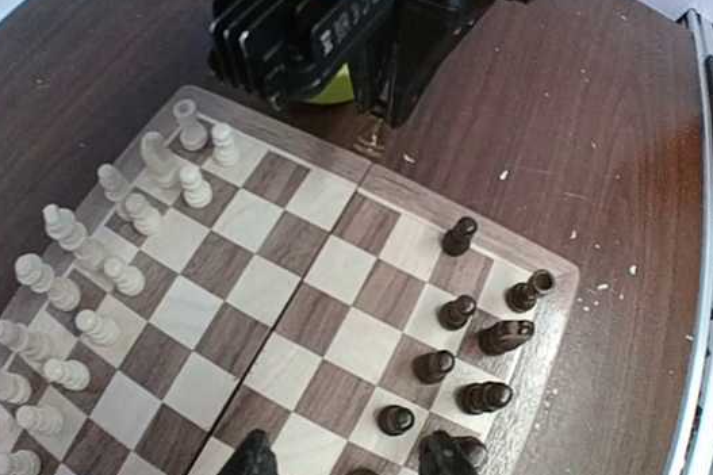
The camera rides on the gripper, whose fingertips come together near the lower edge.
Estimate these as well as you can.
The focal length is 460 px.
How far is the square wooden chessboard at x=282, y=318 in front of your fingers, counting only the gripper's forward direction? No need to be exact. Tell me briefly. About 0.12 m, forward only.
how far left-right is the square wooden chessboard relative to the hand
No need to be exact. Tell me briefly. Roughly 0.03 m left for the square wooden chessboard.
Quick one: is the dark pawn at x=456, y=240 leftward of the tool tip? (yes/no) no
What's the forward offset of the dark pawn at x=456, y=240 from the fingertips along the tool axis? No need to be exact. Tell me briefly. 0.14 m or so.
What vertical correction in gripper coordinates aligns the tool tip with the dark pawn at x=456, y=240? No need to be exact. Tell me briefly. Move 0.02 m down.
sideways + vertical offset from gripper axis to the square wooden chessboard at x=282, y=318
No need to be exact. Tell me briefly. Move the gripper 0.03 m left and 0.05 m down.
